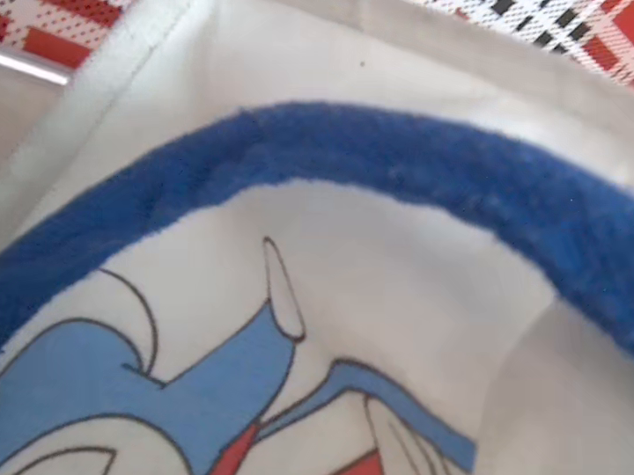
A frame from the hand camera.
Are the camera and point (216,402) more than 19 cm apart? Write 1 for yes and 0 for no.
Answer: 0
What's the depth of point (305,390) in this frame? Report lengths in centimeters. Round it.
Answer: I'd estimate 13 cm.
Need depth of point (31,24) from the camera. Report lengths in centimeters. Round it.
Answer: 57 cm.
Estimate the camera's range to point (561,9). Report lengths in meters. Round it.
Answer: About 0.65 m.
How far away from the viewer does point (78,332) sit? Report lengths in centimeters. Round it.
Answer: Estimated at 17 cm.
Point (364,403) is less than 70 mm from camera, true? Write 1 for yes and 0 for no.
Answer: 0
